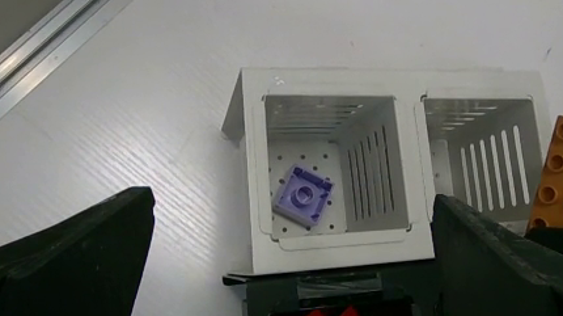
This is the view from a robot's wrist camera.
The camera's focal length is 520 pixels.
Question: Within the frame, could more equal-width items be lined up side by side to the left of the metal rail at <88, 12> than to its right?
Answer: No

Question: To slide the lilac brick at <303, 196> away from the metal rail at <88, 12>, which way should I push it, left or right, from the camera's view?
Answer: Right

